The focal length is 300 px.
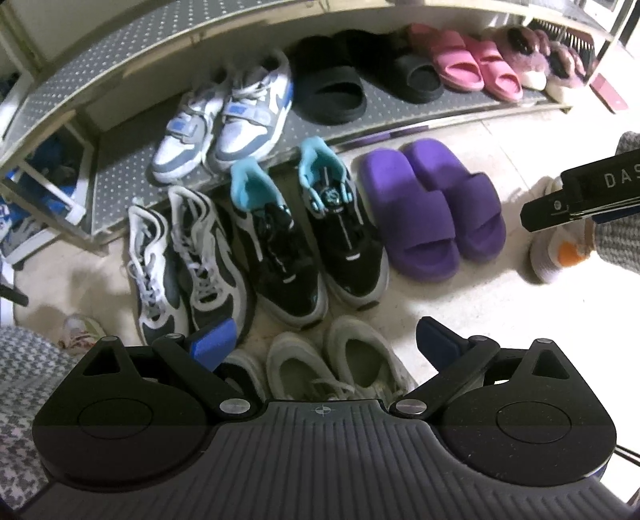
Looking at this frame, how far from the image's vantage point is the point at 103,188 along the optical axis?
47.8cm

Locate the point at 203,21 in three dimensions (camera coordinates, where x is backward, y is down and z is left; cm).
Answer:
(-23.1, -24.9, 13.4)

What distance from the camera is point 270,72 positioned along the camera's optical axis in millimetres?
433

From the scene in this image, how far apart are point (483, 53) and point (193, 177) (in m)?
0.66

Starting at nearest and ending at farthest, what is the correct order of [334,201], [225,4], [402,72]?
[225,4]
[334,201]
[402,72]

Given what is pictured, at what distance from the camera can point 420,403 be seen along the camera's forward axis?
61mm

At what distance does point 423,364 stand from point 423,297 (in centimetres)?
10.2

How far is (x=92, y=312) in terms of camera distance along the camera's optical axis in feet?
1.44

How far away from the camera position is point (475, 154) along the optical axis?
1.712ft

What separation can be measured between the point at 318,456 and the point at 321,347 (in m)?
0.36

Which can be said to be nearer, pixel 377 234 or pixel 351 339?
pixel 351 339

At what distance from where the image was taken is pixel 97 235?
44.3 centimetres

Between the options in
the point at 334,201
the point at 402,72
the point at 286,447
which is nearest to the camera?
the point at 286,447

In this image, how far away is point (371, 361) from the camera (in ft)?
1.12

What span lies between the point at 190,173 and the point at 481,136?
0.58m

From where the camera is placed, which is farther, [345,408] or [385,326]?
[385,326]

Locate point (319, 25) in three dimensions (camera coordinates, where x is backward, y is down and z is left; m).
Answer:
(-0.519, -0.495, 0.016)

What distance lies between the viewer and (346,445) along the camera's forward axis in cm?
4.9

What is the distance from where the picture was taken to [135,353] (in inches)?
3.18

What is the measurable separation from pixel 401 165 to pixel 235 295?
34.1 centimetres

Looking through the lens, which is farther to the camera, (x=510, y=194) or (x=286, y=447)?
(x=510, y=194)

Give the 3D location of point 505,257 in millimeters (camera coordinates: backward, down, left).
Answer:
(-444, 12, -307)

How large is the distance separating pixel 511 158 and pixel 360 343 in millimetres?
494
